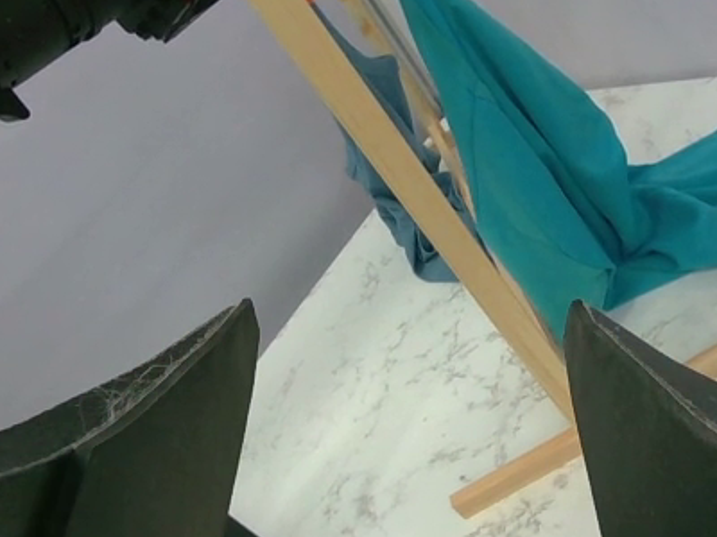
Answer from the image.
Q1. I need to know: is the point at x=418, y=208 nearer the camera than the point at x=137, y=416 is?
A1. no

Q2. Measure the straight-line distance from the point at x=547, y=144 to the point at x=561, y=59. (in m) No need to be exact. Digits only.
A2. 0.44

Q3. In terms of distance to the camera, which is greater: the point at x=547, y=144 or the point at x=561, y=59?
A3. point at x=561, y=59

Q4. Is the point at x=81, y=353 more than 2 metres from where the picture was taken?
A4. no

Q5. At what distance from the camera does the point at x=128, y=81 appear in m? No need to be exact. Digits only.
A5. 0.89

